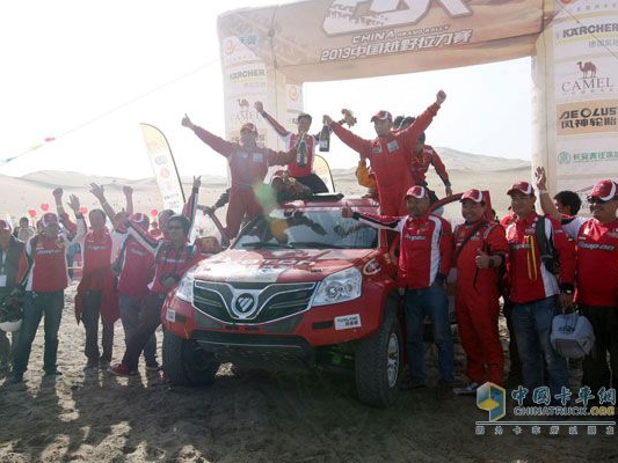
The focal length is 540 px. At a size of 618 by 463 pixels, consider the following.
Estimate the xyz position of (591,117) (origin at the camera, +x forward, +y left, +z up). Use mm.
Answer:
(7851, -4113, 1660)

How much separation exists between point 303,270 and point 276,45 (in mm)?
6383

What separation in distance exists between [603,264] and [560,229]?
1.40 ft

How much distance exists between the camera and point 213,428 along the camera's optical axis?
427 centimetres

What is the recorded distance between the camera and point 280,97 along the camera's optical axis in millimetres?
10180

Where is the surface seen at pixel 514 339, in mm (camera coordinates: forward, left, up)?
(5357, -2035, -1075)

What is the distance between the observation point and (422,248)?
198 inches

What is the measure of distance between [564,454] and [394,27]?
707cm

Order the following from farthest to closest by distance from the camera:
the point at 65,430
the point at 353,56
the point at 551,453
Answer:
the point at 353,56, the point at 65,430, the point at 551,453

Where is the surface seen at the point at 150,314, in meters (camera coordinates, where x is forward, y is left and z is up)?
(5.75, 1.69, -0.88)

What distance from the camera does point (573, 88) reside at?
7.93 metres

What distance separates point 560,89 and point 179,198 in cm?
789

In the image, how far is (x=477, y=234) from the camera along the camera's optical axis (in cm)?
481

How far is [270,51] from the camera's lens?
31.9 ft

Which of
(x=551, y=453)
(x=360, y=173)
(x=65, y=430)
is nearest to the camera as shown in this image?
(x=551, y=453)

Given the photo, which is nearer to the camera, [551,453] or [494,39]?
[551,453]

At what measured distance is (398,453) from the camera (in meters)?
3.77

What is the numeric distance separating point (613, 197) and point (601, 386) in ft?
5.15

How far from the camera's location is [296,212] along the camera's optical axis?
5.68 m

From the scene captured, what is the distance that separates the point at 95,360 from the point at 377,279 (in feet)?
12.5

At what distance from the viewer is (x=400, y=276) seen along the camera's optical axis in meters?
5.09

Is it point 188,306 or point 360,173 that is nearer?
point 188,306
